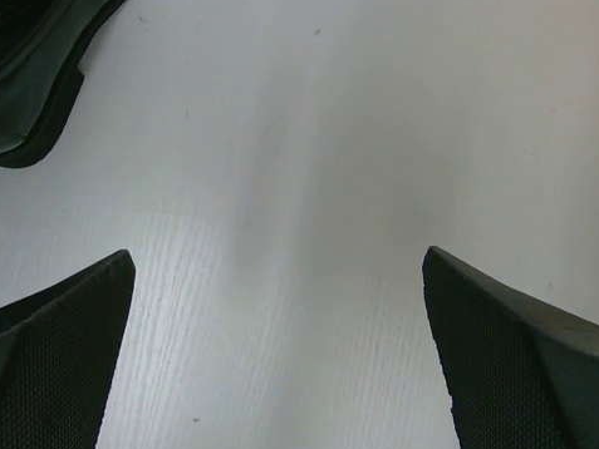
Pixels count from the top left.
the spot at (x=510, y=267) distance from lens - 37.8 cm
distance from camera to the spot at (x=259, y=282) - 35.8 cm
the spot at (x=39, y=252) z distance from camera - 34.1 cm
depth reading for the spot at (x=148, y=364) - 35.0 cm
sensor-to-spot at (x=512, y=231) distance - 37.8 cm
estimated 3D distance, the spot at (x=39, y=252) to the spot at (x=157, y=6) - 19.7 cm
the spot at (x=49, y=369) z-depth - 9.5 cm
